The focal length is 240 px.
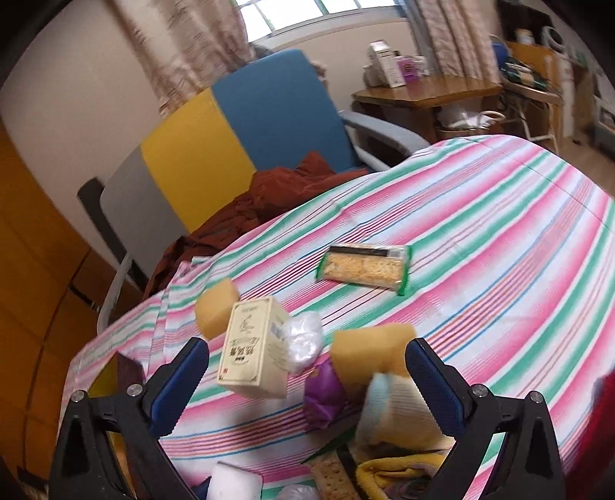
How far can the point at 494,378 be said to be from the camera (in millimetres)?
137

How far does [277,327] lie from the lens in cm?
23.2

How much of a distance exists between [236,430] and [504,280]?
1.065 feet

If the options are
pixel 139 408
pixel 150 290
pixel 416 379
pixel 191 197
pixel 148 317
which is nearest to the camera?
pixel 139 408

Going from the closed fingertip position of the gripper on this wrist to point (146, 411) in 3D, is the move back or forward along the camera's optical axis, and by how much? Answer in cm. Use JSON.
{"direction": "back", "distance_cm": 7.5}

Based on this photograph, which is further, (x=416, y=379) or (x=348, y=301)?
(x=348, y=301)

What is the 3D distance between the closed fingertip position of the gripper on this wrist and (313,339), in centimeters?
8.6

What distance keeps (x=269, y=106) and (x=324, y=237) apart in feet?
2.190

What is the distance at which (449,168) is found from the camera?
12.57 inches

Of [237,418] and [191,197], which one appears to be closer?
[237,418]

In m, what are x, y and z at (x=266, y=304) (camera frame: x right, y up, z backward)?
(-0.041, -0.036, -0.236)

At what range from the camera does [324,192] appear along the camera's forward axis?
38.7 centimetres

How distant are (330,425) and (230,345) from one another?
0.125 meters

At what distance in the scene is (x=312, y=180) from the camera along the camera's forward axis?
0.454 m

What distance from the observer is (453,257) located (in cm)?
22.9

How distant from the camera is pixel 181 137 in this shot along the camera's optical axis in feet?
2.331

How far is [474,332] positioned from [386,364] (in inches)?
3.96

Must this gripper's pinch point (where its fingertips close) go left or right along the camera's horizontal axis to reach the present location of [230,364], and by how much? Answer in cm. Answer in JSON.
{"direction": "left", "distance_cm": 7.4}

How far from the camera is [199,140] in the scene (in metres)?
0.725

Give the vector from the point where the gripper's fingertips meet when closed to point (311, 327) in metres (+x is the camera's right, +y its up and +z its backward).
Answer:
(0.004, -0.018, -0.089)

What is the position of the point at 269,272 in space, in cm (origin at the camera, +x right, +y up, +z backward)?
(-5.3, -0.4, -34.0)

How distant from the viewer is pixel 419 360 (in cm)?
9.2

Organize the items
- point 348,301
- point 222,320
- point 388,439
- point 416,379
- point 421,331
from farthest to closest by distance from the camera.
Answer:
point 222,320 > point 348,301 > point 421,331 > point 388,439 > point 416,379

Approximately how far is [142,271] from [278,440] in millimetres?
1151

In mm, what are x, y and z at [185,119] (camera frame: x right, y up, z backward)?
(-462, 572, -682)

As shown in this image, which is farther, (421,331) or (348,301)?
(348,301)

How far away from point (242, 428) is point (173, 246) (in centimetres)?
60.1
